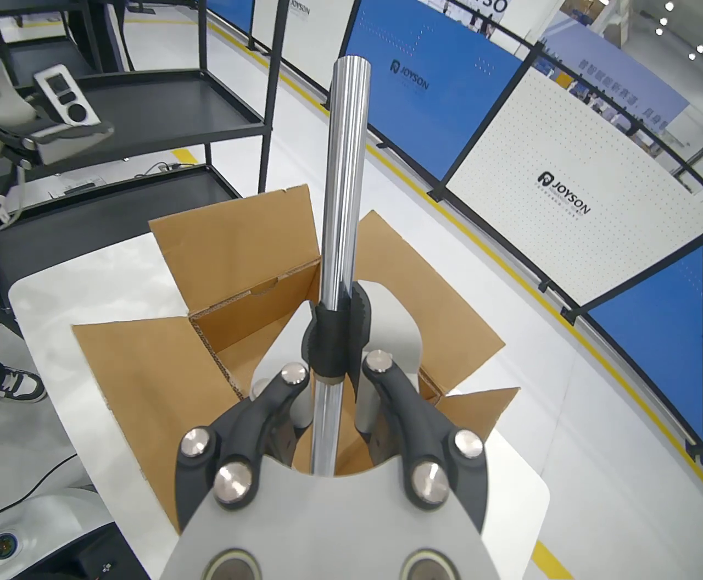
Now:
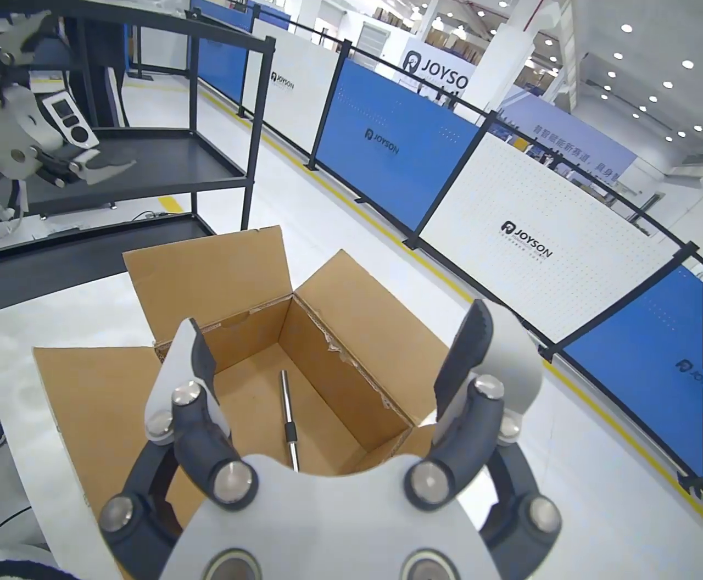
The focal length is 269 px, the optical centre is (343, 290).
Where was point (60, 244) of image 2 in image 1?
[79, 202]
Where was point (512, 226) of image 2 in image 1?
[550, 177]
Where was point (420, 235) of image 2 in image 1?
[447, 185]
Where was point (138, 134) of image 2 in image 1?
[144, 78]
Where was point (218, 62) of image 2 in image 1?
out of view
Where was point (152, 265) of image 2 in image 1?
[180, 233]
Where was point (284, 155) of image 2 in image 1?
[300, 94]
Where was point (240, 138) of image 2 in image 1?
[254, 75]
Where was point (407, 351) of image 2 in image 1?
[441, 321]
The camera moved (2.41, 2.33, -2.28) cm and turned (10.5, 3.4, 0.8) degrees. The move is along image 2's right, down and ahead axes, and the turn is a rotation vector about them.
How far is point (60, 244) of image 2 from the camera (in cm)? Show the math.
In image 1: (79, 202)
Lens distortion: too large to triangulate
Depth by eye: about 79.9 cm
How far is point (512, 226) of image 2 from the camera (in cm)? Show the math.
In image 1: (550, 177)
Lens distortion: too large to triangulate
Depth by eye: about 189.9 cm
